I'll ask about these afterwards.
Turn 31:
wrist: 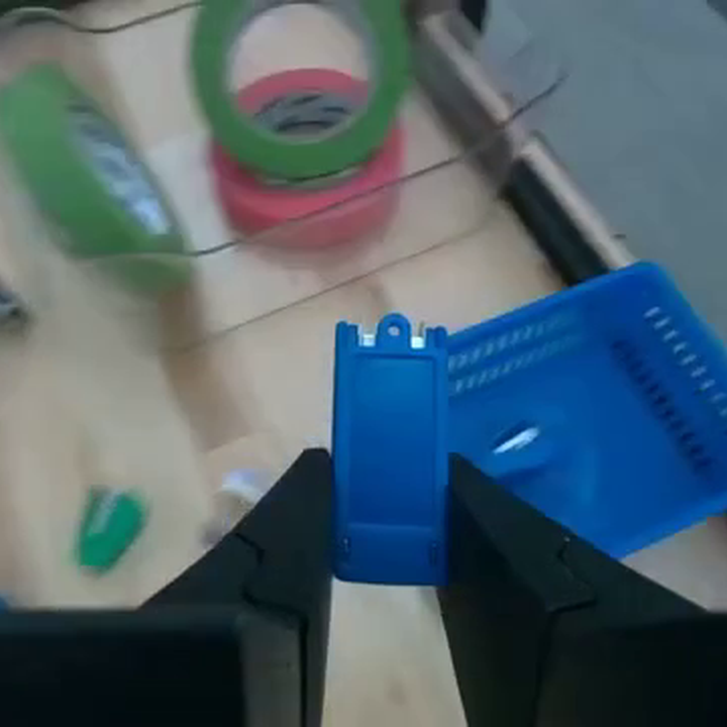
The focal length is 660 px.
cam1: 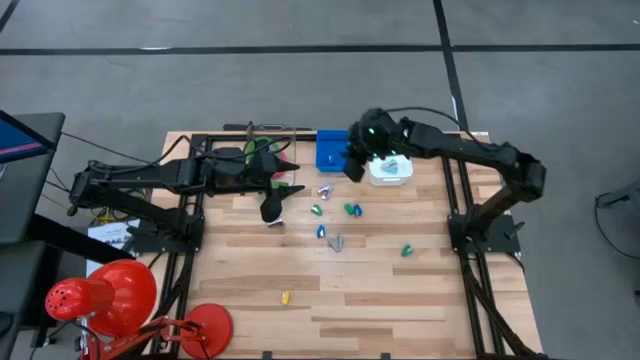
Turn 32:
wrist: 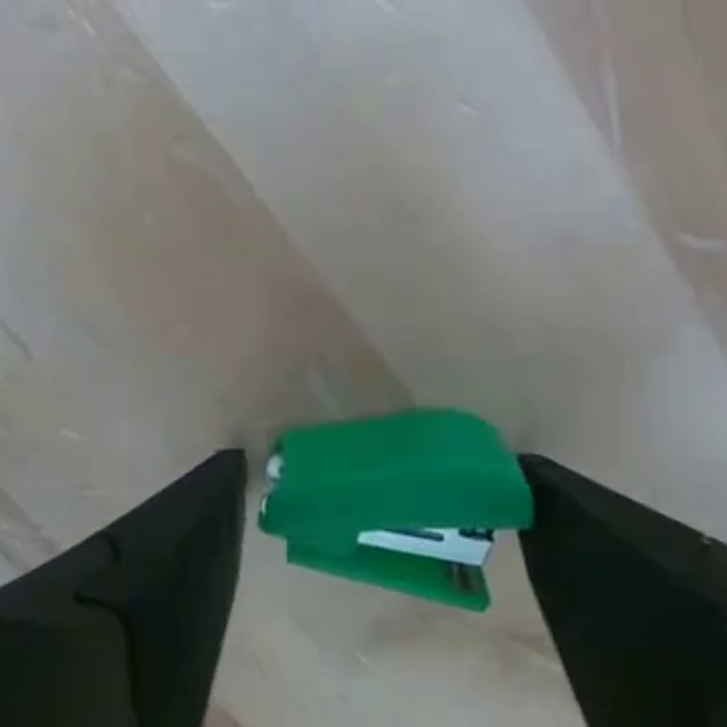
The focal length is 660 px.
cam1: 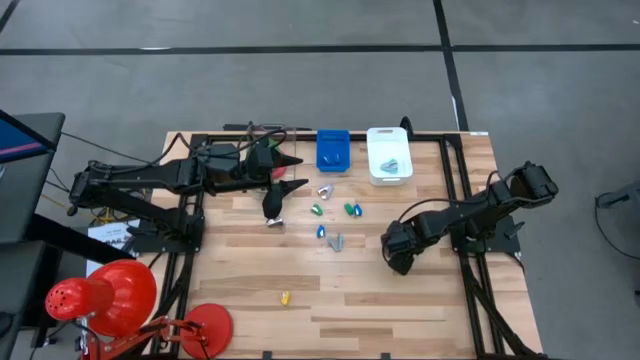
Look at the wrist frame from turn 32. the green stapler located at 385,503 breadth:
1.1 inches
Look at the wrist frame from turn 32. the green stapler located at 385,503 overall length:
1.5 inches
